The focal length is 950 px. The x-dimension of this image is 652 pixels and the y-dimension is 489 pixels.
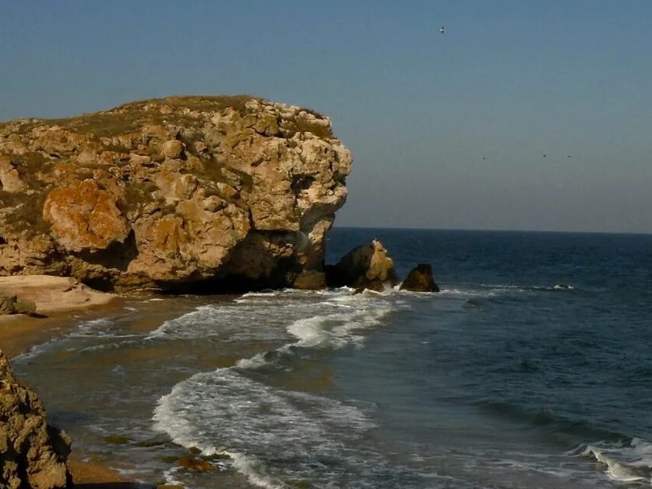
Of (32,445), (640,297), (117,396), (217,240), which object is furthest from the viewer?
(640,297)

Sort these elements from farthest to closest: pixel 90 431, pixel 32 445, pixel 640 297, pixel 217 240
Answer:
1. pixel 640 297
2. pixel 217 240
3. pixel 90 431
4. pixel 32 445

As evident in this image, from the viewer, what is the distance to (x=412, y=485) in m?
18.9

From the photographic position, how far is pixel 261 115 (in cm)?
6194

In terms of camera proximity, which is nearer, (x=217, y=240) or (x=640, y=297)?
(x=217, y=240)

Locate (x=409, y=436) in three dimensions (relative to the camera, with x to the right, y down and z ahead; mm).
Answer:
(2076, 4738, 23273)

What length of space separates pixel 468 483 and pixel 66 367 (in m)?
15.6

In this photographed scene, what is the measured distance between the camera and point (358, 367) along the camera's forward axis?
33112 mm

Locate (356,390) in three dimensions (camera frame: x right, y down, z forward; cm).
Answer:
(96, 450, 2919)

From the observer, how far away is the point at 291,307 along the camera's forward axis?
50716 millimetres

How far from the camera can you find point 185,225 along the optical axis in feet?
169

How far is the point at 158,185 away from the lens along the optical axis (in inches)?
2072

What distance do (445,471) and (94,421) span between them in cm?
881

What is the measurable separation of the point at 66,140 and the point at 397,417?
35595mm

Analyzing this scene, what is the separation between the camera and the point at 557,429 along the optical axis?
2480 centimetres

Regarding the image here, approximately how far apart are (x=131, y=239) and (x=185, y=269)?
3.20 m

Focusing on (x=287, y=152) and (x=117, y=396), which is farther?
(x=287, y=152)

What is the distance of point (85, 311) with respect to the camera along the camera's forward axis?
44.1 metres

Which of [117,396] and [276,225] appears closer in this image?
[117,396]

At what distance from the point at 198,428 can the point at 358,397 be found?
6.45 meters

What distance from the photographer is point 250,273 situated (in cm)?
5646

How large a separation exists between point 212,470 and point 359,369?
13.9 meters

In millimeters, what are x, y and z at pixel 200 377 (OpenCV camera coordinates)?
(-3845, 4113, 29568)
